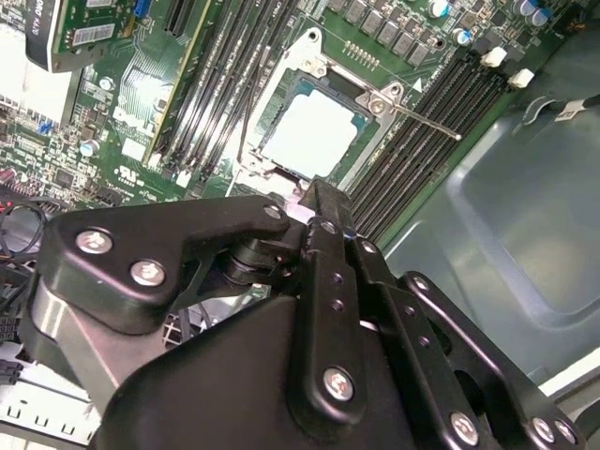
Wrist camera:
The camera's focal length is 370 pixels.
The thin lever at pixel (422, 120) and the cpu at pixel (314, 130) are 6.5cm apart.
In this image, the depth of the cpu is roughly 22.3cm.
The distance from the camera to the thin lever comes out to 22.2cm.
From the image, the width of the cpu is estimated at 4.5cm.
